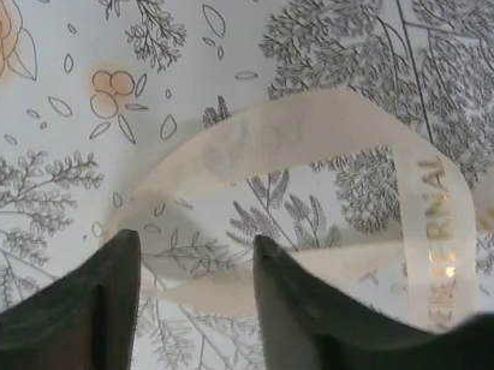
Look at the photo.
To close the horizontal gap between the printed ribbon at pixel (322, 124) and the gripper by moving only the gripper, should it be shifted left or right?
Right
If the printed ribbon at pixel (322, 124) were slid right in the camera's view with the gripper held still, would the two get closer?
No
